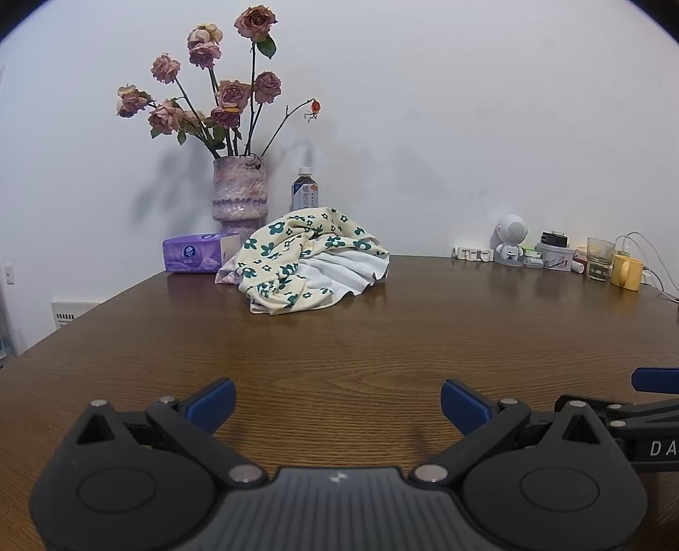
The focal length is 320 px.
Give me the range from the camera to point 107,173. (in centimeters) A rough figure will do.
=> Approximately 71 centimeters
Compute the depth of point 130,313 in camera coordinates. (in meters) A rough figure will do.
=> Approximately 0.37 meters
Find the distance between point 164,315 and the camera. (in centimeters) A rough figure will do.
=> Approximately 37 centimeters
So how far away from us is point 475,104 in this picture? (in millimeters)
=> Approximately 657 millimeters
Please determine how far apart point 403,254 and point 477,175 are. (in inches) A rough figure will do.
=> Approximately 12 inches
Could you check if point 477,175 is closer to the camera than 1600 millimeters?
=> Yes
